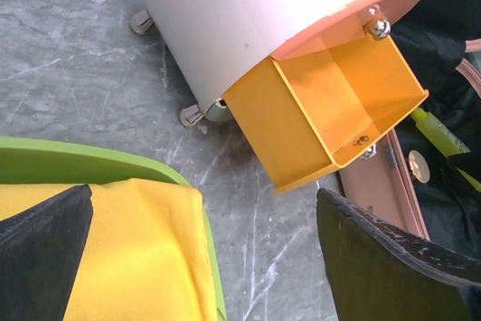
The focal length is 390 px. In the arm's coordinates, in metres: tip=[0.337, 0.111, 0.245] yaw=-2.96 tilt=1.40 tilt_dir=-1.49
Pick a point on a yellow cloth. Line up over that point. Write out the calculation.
Yellow cloth: at (140, 318)
Where the gripper would land: (91, 263)
Error right in the picture ≈ 0.039 m
Error up in the picture ≈ -0.034 m
Picture right, in the arm's axes = (cos(yaw), sin(yaw)) = (cos(-2.96), sin(-2.96)) = (-0.984, -0.181)
Picture up, in the arm's axes = (-sin(yaw), cos(yaw)) = (0.181, -0.984)
Move = error right × picture right + error up × picture up = 0.039 × (-0.984, -0.181) + (-0.034) × (0.181, -0.984) = (-0.045, 0.026) m
Target = tip + move = (0.337, 0.111) + (-0.045, 0.026) = (0.292, 0.137) m
Distance to move = √((-0.045)² + 0.026²) = 0.052 m
Lined up to begin with (within 0.02 m)? 0.052 ≥ 0.02, so no
